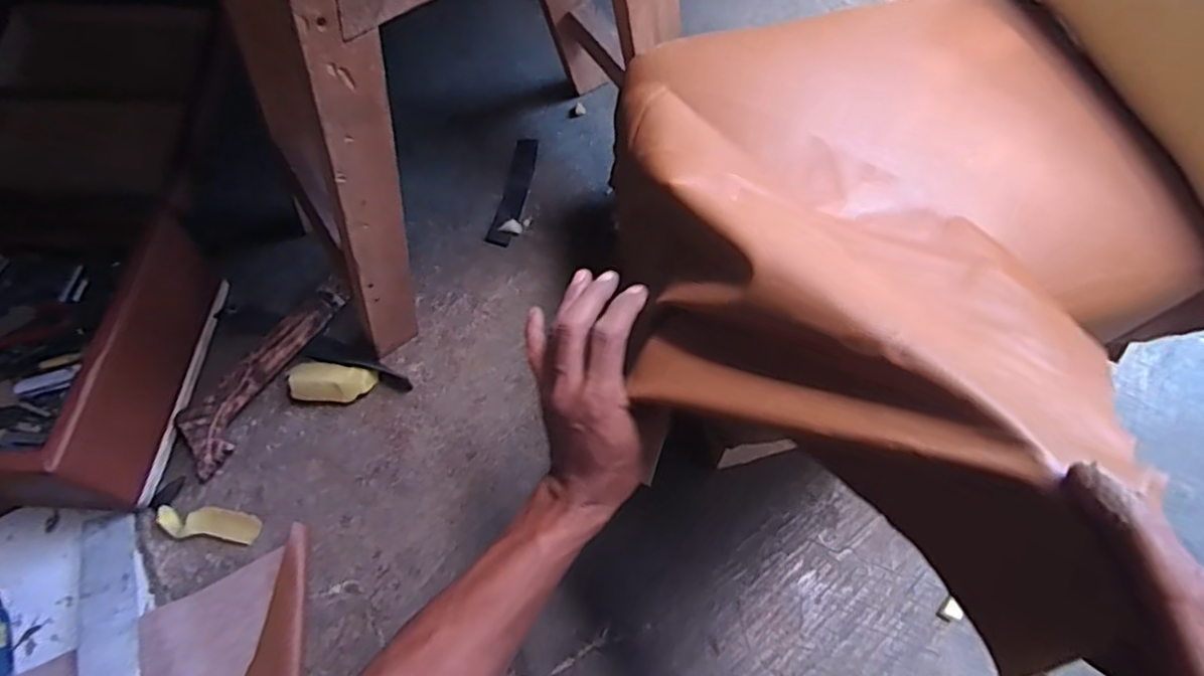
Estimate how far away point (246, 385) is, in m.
0.728
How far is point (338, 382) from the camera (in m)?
0.728
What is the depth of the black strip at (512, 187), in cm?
85.9
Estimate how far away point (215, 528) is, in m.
0.676
